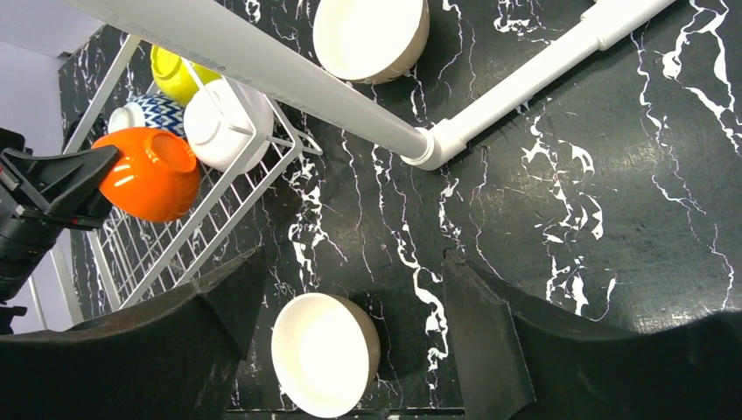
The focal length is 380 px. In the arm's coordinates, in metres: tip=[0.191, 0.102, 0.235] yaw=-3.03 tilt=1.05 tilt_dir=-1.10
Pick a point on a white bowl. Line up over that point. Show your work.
White bowl: pixel (369, 35)
Going straight down, the gripper lands at: (491, 247)
Gap right in the picture: about -0.099 m
Gap up in the picture: about 0.206 m
Picture right, in the arm's axes = (cos(yaw), sin(yaw)) = (cos(-3.03), sin(-3.03)) = (-0.994, -0.111)
Picture up, in the arm's axes = (-sin(yaw), cos(yaw)) = (0.111, -0.994)
Move = gap right * picture right + gap up * picture up = -0.099 * (-0.994, -0.111) + 0.206 * (0.111, -0.994) = (0.121, -0.194) m
Goal = tip + move = (0.191, 0.102) + (0.121, -0.194) = (0.312, -0.092) m
Length of the move = sqrt(0.121^2 + (-0.194)^2) = 0.229 m
Already lined up (within 0.02 m)? 0.229 >= 0.02, so no
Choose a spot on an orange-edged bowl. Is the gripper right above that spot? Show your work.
Orange-edged bowl: pixel (150, 183)
Going straight down, the gripper lands at: (491, 247)
Gap right in the picture: about -0.307 m
Gap up in the picture: about 0.068 m
Picture right, in the arm's axes = (cos(yaw), sin(yaw)) = (cos(-3.03), sin(-3.03)) = (-0.994, -0.111)
Picture up, in the arm's axes = (-sin(yaw), cos(yaw)) = (0.111, -0.994)
Move = gap right * picture right + gap up * picture up = -0.307 * (-0.994, -0.111) + 0.068 * (0.111, -0.994) = (0.313, -0.034) m
Goal = tip + move = (0.191, 0.102) + (0.313, -0.034) = (0.504, 0.068) m
Length of the move = sqrt(0.313^2 + (-0.034)^2) = 0.315 m
Lined up (within 0.02 m)? 0.315 >= 0.02, so no
